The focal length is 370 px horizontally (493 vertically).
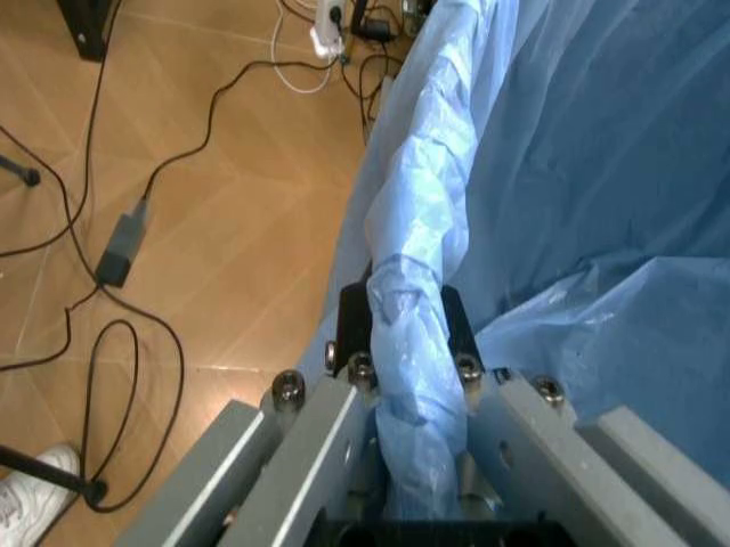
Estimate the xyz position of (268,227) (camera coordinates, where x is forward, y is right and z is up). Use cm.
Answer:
(97.0, -25.1, 9.0)

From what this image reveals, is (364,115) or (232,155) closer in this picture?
(232,155)

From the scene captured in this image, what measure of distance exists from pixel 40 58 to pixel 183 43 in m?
0.356

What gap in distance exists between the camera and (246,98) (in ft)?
3.562

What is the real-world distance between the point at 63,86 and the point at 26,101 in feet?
0.279

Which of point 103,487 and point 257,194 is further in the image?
point 257,194

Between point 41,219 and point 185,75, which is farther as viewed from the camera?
point 185,75

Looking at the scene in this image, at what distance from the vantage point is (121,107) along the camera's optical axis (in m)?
0.988

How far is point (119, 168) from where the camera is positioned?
0.932 meters

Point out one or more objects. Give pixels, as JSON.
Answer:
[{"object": "blue liner", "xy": [428, 286]}]

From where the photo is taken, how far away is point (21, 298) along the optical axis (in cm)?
79.2

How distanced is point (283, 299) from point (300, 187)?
0.254 meters

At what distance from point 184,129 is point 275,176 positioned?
26.5 cm

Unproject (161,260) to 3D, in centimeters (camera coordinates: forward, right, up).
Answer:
(88.4, -48.8, 2.2)

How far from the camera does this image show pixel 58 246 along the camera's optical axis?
841 mm

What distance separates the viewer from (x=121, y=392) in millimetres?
776

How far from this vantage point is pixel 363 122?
115.1 centimetres

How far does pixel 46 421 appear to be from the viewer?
73.1 centimetres
